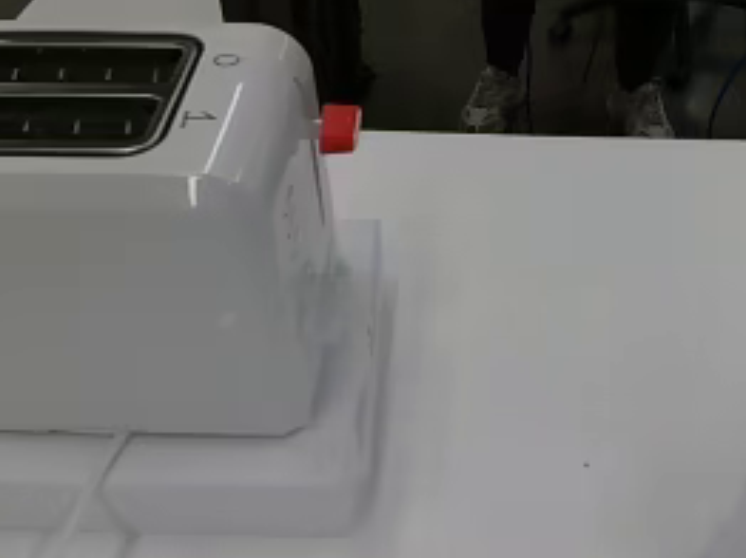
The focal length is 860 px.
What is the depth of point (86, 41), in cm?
46.4
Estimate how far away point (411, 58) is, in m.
2.463
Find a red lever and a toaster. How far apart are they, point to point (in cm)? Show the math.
Red lever: pixel (340, 135), depth ≈ 46.6 cm
Toaster: pixel (140, 240), depth ≈ 39.3 cm
Gap in the image plane ≈ 10.2 cm
Depth gap = 46.6 - 39.3 = 7.3 cm
Straight-line distance = √(gap in the image plane² + depth gap²) = √(10.2² + 7.3²) = 12.5 cm
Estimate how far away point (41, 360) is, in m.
0.448
